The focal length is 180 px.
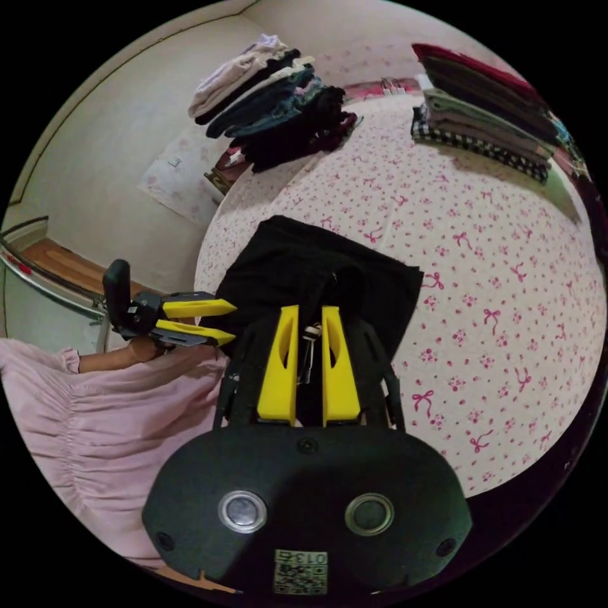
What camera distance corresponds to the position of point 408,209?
0.296 metres

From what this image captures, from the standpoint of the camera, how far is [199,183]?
166.7cm

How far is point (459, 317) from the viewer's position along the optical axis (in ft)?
0.686

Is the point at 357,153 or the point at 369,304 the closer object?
the point at 369,304

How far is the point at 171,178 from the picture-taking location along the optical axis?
55.18 inches

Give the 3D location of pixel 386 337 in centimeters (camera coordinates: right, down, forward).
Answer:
(12.3, 4.2, 25.2)

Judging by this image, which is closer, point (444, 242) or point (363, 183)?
point (444, 242)

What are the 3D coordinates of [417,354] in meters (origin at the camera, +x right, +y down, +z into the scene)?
(0.166, 0.067, 0.228)

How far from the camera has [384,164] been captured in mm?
357

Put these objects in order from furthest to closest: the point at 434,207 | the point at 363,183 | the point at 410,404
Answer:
1. the point at 363,183
2. the point at 434,207
3. the point at 410,404

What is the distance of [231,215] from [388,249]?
661 millimetres

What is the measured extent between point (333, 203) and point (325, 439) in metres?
0.470

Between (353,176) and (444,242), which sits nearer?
(444,242)

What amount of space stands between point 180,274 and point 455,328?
108.16 inches

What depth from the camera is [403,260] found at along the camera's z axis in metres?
0.278

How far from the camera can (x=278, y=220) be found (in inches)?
17.01

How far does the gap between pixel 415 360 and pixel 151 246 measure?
8.649 ft

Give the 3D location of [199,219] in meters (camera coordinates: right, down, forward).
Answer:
(-1.371, -1.173, 1.909)

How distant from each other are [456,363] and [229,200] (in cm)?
102.4

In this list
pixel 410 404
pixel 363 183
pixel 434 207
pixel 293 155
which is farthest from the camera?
pixel 293 155

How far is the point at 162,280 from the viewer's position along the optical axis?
192.7 cm

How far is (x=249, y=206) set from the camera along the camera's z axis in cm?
61.0

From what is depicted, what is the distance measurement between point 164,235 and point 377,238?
2.465 metres
